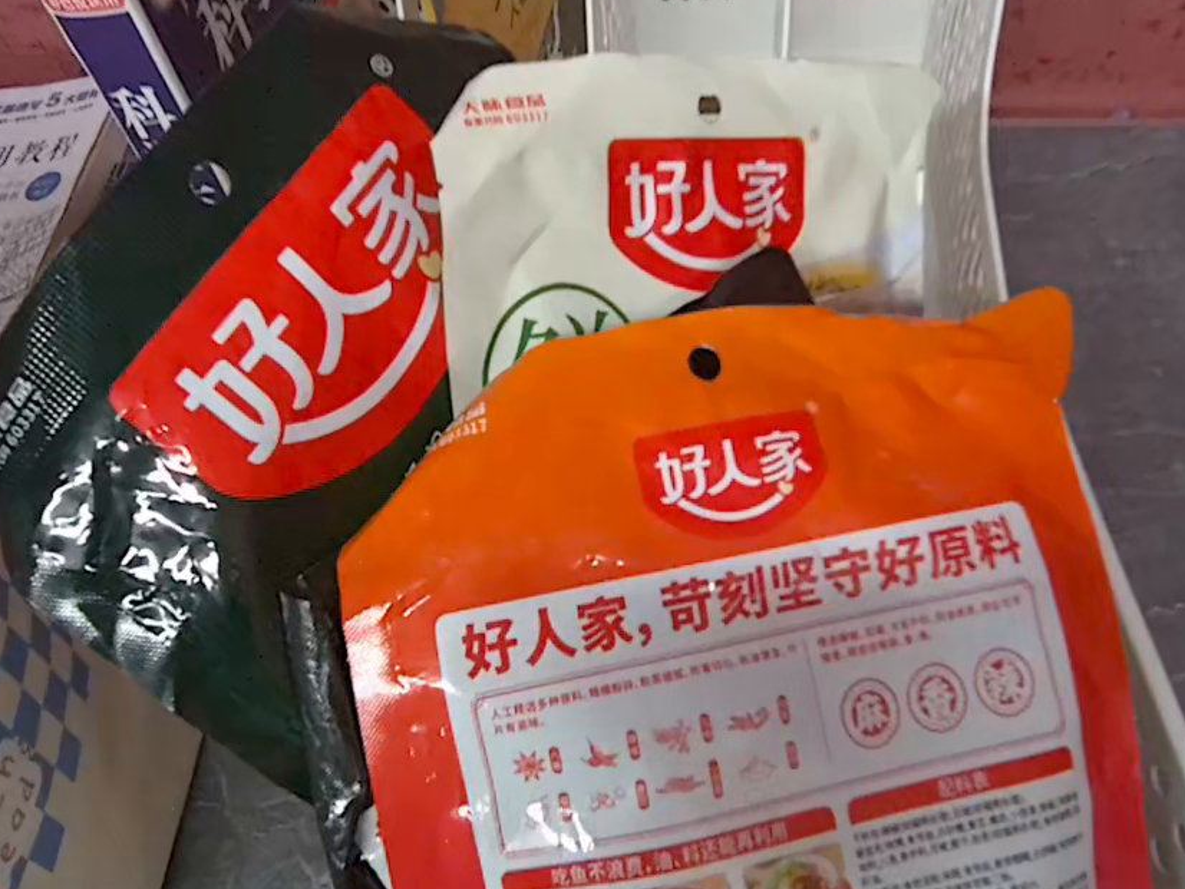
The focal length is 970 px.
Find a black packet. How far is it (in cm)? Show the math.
Position in the image: (210, 409)
Endpoints: (119, 664), (356, 19)
Apparent size = √((356 − 119)² + (664 − 19)²) = 687 px
Real size ≈ 16.1 cm
Distance from the camera = focal length × real size ÷ apparent size = 970 × 16.1 ÷ 687 = 22.7 cm
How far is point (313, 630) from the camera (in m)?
0.229
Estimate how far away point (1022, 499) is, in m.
0.254
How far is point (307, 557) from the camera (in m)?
0.235
